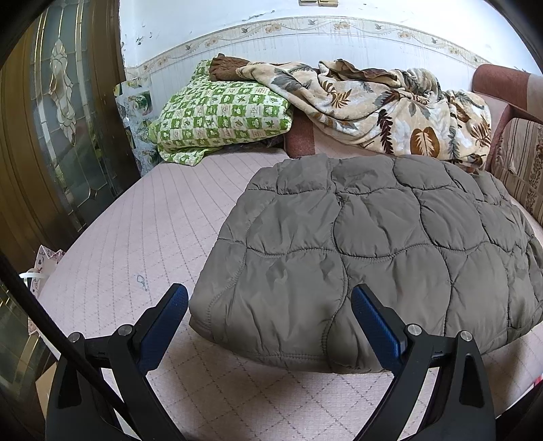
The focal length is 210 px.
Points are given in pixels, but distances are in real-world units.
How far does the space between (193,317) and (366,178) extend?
246 millimetres

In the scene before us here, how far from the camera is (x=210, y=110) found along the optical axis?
56.0 centimetres

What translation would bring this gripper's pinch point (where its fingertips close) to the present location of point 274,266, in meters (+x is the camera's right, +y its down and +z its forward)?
(0.004, 0.001, 0.054)

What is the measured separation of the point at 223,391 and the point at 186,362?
5.2 centimetres

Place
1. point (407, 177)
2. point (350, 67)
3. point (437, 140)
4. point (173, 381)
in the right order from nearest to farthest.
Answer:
1. point (173, 381)
2. point (407, 177)
3. point (437, 140)
4. point (350, 67)

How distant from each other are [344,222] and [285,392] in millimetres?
176

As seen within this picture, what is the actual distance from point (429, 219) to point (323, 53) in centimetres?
88.1

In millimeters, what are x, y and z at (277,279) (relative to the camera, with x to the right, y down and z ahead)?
(6, 45, 173)

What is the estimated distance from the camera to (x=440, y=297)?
117mm

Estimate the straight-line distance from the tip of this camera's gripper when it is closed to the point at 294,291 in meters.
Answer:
0.04

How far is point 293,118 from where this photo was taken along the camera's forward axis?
608mm

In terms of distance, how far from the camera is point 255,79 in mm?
573

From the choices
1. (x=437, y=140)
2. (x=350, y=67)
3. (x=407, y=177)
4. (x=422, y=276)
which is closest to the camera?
(x=422, y=276)

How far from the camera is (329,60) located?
0.66 metres

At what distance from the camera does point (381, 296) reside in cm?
13.5

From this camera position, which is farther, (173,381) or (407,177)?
(407,177)

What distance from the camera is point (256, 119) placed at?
1.770ft

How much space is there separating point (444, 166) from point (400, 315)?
24.8 centimetres

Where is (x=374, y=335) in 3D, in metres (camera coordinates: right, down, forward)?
(0.047, 0.049, 0.077)

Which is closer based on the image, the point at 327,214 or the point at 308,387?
the point at 308,387

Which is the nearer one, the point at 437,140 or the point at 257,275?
the point at 257,275

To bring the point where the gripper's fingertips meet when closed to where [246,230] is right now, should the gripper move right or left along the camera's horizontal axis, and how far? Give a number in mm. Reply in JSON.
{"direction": "left", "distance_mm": 27}

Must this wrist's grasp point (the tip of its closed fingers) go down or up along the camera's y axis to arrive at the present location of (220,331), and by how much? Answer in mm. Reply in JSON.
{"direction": "down", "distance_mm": 51}

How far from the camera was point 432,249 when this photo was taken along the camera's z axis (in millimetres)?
146

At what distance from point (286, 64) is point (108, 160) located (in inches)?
37.06

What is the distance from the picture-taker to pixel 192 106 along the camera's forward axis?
581 mm

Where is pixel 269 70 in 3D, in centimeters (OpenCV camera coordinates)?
(-0.4, -48.9, 52.1)
